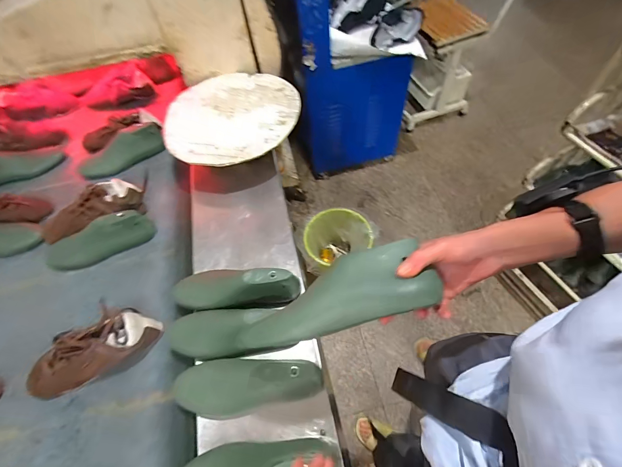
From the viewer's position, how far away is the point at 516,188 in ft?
4.94

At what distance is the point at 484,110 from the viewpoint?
1.85 metres

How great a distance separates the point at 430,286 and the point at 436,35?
163.2 centimetres

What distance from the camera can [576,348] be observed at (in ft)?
0.65

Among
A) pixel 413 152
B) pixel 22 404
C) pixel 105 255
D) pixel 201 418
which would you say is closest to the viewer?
pixel 201 418

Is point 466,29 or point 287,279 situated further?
point 466,29

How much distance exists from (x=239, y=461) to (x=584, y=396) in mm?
463

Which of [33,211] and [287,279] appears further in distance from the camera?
[33,211]

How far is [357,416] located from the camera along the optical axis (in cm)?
112.6

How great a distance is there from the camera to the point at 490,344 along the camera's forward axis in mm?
406

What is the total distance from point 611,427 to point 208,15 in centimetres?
100.2

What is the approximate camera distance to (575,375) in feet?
0.62

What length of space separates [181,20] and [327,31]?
0.51m

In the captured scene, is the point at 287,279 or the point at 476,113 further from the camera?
the point at 476,113

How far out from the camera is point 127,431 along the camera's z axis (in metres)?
0.57

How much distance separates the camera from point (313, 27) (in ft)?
3.45

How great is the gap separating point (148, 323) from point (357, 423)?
2.821 feet

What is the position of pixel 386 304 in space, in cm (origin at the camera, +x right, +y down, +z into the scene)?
(8.8, 8.3, 35.7)

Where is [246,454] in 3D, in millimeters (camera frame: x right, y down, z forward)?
(-100, 343, 475)

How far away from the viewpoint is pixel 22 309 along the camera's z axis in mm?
714

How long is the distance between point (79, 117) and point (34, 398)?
86.3cm

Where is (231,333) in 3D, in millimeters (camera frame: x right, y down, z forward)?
(-142, 178, 544)

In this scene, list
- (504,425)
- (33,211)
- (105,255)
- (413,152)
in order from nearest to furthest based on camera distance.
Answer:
(504,425), (105,255), (33,211), (413,152)
